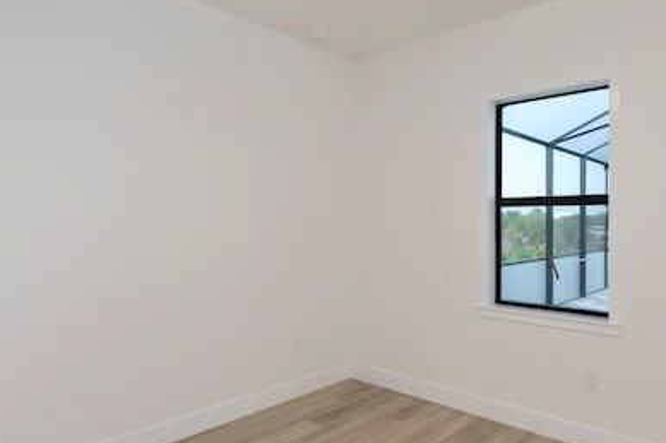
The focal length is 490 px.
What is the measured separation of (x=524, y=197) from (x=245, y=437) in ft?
7.93

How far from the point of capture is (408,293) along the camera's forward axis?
379 centimetres

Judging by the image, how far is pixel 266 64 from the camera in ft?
12.0

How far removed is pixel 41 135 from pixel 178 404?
5.64 feet

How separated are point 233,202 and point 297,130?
2.57 feet

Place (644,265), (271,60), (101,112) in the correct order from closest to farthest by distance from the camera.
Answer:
(644,265), (101,112), (271,60)

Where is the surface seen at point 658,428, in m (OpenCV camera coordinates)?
(1.78, 1.14, 2.38)

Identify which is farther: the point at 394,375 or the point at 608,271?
the point at 394,375

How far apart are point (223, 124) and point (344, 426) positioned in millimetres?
2177

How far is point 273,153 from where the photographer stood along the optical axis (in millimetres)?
3722

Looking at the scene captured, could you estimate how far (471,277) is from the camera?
335 cm

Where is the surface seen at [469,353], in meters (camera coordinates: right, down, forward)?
(0.99, 0.94, 3.34)

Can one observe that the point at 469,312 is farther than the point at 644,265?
Yes

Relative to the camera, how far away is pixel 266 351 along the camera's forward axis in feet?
11.9

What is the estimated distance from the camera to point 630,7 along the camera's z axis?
2.54m

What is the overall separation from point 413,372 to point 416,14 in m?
2.60

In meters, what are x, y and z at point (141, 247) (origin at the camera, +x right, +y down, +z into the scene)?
(-1.10, 0.16, 3.10)

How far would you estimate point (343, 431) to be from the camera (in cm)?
313

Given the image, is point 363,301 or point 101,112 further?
point 363,301

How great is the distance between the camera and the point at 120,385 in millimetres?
3002

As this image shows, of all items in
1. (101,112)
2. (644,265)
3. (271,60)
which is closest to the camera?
(644,265)

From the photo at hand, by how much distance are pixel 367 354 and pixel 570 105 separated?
2.52 m

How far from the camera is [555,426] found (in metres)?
2.80
